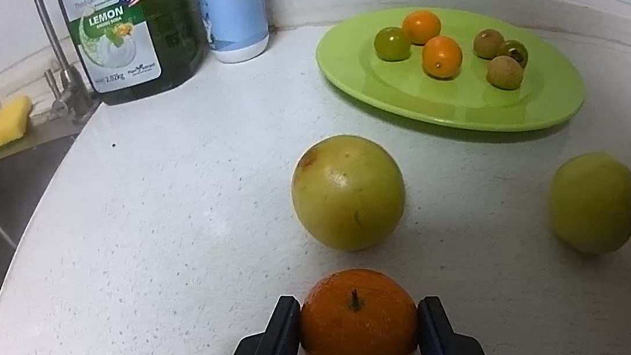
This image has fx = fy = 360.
Question: The yellow-green fruit at 594,190 or the green plate at 552,93, which one's closer? Tell me briefly.
Answer: Should be the yellow-green fruit.

Question: Ignore everything else; how wide is the green apple at 348,185? Tell me briefly.
Answer: 46 millimeters or so.

Question: I need the actual distance from the green plate at 552,93 to the yellow-green fruit at 594,190, not the on-screen one. Tell me briefly.
Answer: That's roughly 138 millimeters.

